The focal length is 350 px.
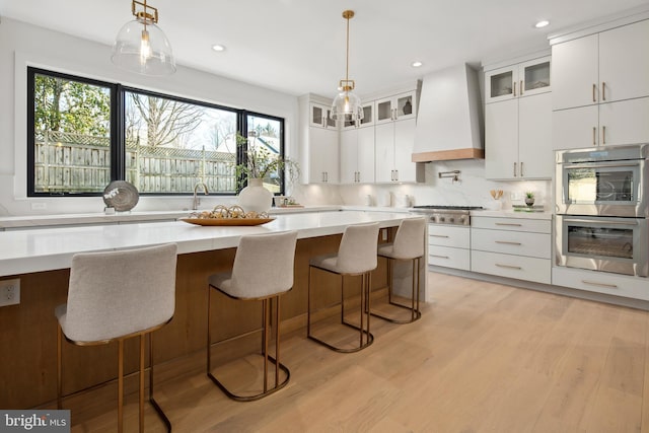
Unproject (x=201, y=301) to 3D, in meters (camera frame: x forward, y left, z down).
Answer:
(2.07, 0.72, 0.50)

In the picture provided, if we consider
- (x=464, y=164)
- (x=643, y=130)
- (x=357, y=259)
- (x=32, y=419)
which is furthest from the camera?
(x=464, y=164)

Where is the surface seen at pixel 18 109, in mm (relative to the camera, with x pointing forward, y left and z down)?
(3320, 2879, -1012)

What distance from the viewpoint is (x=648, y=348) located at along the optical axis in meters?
2.43

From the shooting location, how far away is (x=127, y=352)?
1802 mm

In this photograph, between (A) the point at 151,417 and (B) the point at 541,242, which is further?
(B) the point at 541,242

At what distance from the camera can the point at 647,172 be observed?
3.15 m

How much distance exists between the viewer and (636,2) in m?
3.06

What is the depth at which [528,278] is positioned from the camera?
3.91m

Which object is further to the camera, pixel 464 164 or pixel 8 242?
pixel 464 164

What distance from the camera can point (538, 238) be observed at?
12.5 ft

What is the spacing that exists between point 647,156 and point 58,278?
4.45 meters

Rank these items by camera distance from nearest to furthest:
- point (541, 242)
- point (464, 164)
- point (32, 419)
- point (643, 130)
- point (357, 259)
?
point (32, 419) → point (357, 259) → point (643, 130) → point (541, 242) → point (464, 164)

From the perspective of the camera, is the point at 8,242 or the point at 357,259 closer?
the point at 8,242

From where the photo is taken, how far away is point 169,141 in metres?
4.52

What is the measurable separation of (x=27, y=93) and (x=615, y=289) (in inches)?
234

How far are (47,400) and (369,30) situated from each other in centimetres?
375

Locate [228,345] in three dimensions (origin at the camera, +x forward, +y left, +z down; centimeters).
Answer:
(221, 60, 81)

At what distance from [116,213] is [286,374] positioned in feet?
8.84

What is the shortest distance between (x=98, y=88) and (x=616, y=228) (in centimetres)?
551

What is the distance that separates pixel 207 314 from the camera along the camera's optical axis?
2.09m

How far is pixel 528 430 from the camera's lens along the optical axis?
5.19 feet

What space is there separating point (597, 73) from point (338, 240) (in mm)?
3001
